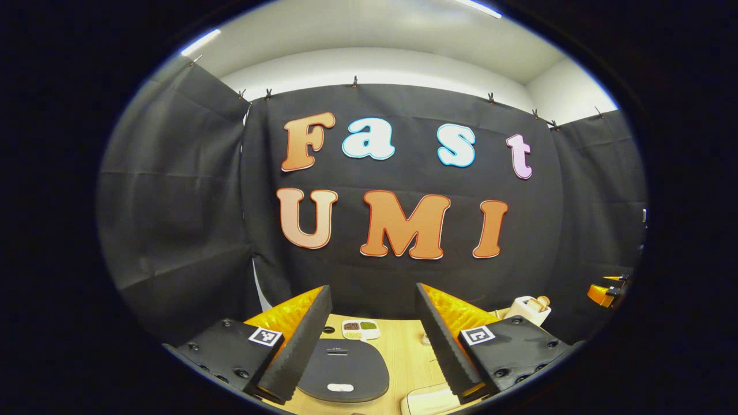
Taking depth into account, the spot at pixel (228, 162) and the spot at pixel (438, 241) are 1110 mm apart.
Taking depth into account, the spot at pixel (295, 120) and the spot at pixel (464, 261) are 1132 mm apart.
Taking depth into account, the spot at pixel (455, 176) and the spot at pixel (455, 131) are 239 mm apart.
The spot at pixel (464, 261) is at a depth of 705 mm.
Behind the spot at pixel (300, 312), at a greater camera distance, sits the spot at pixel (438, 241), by 625 mm.
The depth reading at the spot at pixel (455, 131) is 693 mm.
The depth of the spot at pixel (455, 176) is 700 mm.
